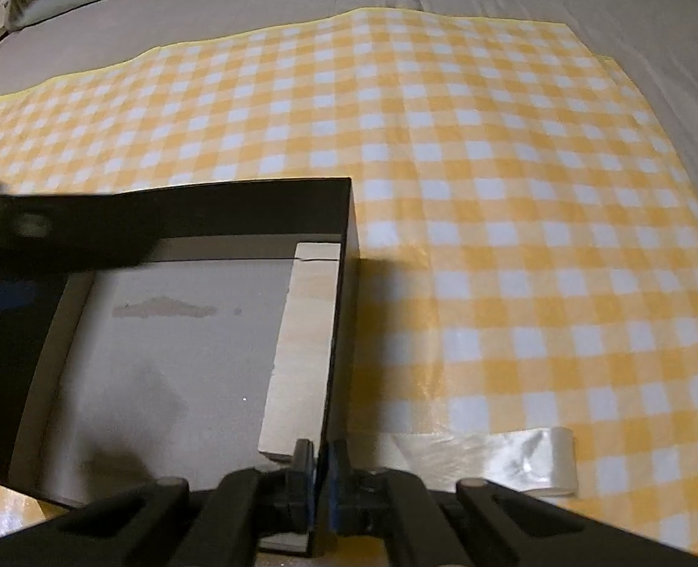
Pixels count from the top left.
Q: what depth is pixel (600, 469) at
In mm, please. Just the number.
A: 195
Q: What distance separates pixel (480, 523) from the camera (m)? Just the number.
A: 0.071
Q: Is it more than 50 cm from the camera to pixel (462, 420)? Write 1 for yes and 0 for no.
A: 0
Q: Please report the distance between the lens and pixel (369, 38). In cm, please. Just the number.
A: 41.7
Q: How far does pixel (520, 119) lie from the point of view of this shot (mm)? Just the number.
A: 345
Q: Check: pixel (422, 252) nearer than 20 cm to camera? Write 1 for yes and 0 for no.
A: 0
